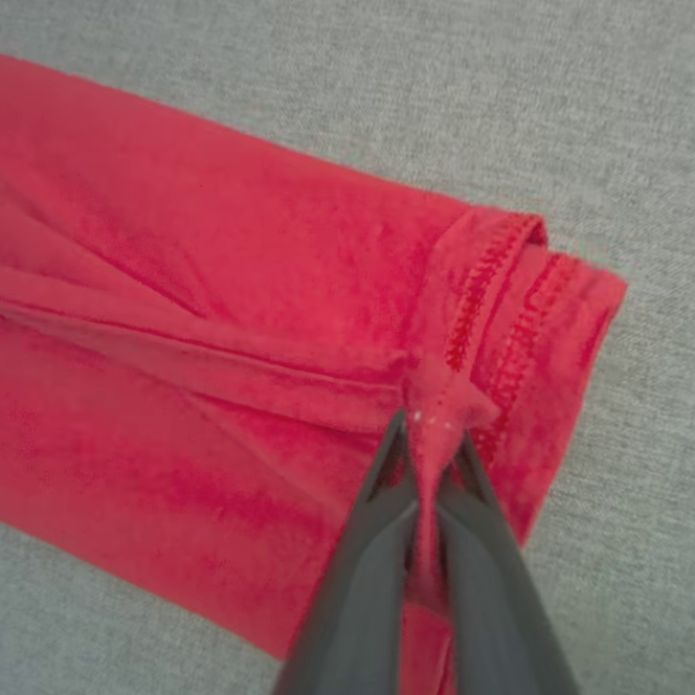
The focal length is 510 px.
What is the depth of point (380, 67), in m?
0.145
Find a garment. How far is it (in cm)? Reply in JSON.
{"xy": [97, 310], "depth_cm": 13.7}
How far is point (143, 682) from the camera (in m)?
0.139
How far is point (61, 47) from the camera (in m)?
0.163
